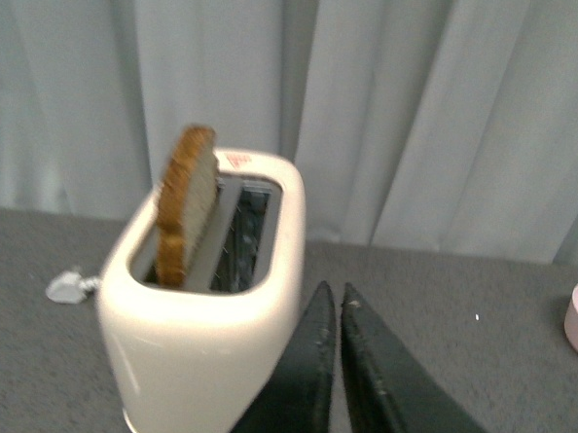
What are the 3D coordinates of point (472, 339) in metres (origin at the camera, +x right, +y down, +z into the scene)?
(0.205, 0.137, 0.426)

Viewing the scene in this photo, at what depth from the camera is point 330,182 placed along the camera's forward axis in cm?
50.9

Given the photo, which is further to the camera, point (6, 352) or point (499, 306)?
point (499, 306)

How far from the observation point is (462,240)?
1.776 ft

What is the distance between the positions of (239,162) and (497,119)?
0.304 meters

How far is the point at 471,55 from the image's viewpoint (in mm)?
397

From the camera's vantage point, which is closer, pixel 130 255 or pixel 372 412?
pixel 372 412

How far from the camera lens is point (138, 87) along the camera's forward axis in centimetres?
46.4

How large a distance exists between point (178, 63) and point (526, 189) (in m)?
0.448

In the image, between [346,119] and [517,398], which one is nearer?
[517,398]

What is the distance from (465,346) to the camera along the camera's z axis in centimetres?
41.6

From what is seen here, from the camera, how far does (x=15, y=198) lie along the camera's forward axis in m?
0.560

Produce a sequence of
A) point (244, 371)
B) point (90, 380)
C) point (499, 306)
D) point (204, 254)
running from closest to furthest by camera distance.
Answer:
point (244, 371) < point (204, 254) < point (90, 380) < point (499, 306)

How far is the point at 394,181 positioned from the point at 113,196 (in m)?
0.381

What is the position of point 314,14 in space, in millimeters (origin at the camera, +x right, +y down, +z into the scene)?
(28, -217, 417)

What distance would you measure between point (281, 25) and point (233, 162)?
16.7 cm

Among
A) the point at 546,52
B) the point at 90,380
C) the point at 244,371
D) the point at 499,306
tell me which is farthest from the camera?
the point at 499,306

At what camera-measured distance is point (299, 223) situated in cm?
30.8

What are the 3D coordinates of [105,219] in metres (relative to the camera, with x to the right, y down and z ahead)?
(-0.263, 0.004, 0.560)

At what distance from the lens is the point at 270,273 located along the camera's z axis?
0.806 feet

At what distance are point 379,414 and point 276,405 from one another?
0.019 meters

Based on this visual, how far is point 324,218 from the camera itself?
542mm

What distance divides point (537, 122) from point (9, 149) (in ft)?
2.168
